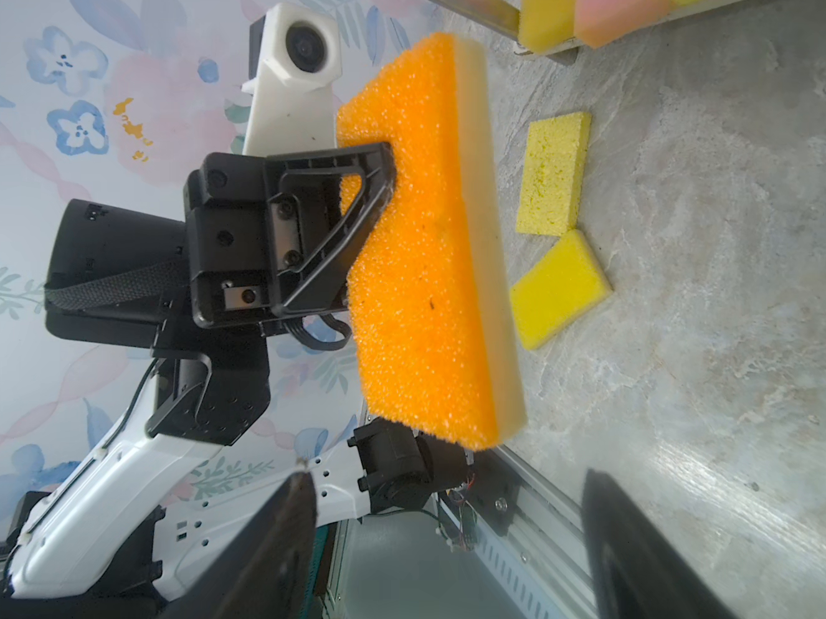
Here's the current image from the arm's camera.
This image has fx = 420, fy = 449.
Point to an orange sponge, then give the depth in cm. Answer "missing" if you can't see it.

[425, 271], 13.5 centimeters

